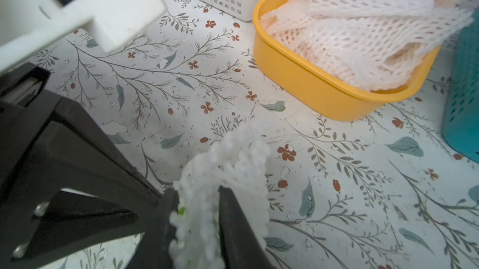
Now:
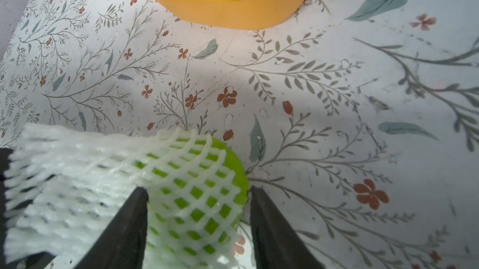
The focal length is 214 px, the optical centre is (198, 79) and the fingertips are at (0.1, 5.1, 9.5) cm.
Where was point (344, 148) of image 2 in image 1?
[375, 235]
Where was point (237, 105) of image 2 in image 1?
[294, 163]
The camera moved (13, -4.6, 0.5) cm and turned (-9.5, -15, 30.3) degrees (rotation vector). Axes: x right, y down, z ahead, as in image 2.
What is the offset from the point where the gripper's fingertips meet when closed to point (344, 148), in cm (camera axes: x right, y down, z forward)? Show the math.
Match in image 1: (375, 235)
Lens distortion: small
Corrected for the turn = (375, 235) rotated by (9.5, 15, -30.3) degrees = (546, 80)
Shift in x = 546 - 344 = 202 px
Pixels from centre = 546 - 198 = 348 px
Depth = (focal length * move right - pixels from centre * move ahead) / shift = (214 * 13 - 348 * 0.5) / 202 = (2782 - 174) / 202 = 2608 / 202 = 12.9 cm
Right of the camera: about 8.8 cm
Down from the camera: about 3.9 cm
From the fingertips = (right, down, depth) - fingertips = (8.8, 3.9, 12.9) - (0.1, 5.1, 9.5) = (8.7, -1.2, 3.4) cm
If I closed now, would that point be between the fingertips? no
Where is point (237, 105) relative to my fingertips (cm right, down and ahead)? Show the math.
Match in image 1: (294, 163)
Lens distortion: small
Corrected for the turn = (294, 163) rotated by (9.5, 15, -30.3) degrees = (392, 54)
Shift in x = 392 - 237 = 155 px
Pixels from centre = 392 - 198 = 194 px
Depth = (focal length * move right - pixels from centre * move ahead) / shift = (214 * 13 - 194 * 0.5) / 155 = (2782 - 97) / 155 = 2685 / 155 = 17.3 cm
Right of the camera = (x - centre x) * depth / focal length = (237 - 198) * 17.3 / 214 = 3.2 cm
Down from the camera = (y - centre y) * depth / focal length = (105 - 79) * 17.3 / 214 = 2.1 cm
From the fingertips = (right, down, depth) - fingertips = (3.2, 2.1, 17.3) - (0.1, 5.1, 9.5) = (3.1, -3.0, 7.8) cm
If I closed now, would that point be between the fingertips? no
